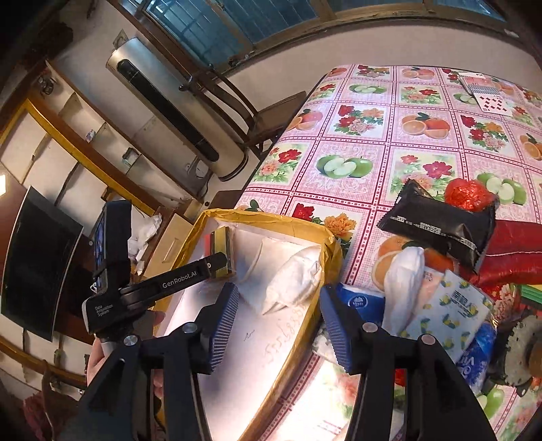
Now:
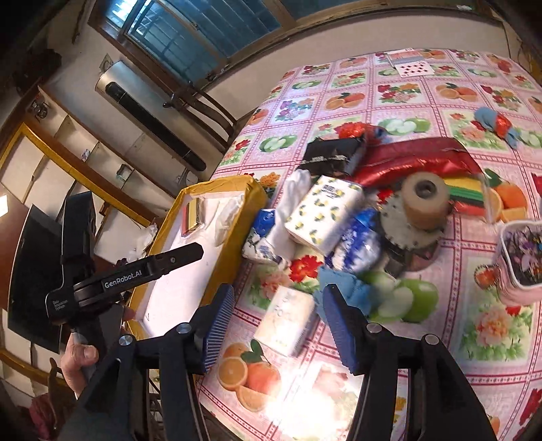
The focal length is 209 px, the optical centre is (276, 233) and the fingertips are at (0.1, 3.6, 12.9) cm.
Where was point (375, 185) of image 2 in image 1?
[492, 284]
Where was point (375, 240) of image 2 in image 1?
[487, 368]
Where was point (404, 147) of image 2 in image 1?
[521, 233]
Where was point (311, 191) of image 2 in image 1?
[437, 296]
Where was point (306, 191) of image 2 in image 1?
[420, 285]
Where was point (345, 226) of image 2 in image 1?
[466, 351]
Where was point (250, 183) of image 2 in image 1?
[329, 244]
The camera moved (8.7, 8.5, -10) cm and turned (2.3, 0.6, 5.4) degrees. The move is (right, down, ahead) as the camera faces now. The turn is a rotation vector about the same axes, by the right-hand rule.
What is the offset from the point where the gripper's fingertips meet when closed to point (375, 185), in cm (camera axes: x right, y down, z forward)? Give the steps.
Same point in image 1: (492, 284)
Lens distortion: too large to triangulate
Depth ≈ 20.7 cm
Right of the camera ≈ 10.9 cm
Down from the camera ≈ -5.3 cm
Offset = (right, down, depth) − fingertips = (10.9, -5.3, 20.7) − (0.1, 3.6, 12.9) = (10.8, -8.9, 7.8) cm
Is that point where the fingertips would close? no
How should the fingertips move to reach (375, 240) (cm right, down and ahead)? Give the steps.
Same point in image 1: (487, 368)
Lens distortion: too large to triangulate
Depth ≈ 16.6 cm
Right of the camera ≈ 8.5 cm
Down from the camera ≈ 0.6 cm
Offset = (right, down, depth) − fingertips = (8.5, 0.6, 16.6) − (0.1, 3.6, 12.9) = (8.4, -3.0, 3.7) cm
Is that point where the fingertips would close? no
